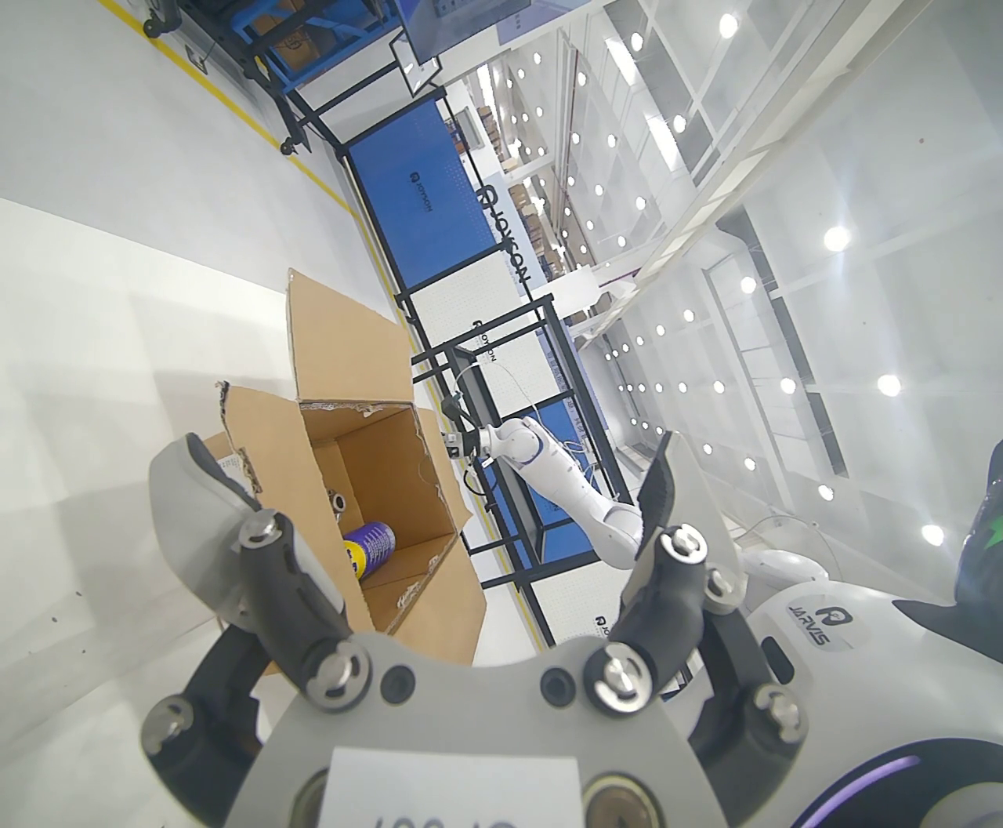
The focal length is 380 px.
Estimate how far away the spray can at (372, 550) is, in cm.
55.2
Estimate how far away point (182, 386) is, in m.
0.408
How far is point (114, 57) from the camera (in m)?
1.223
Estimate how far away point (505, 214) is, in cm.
354.0
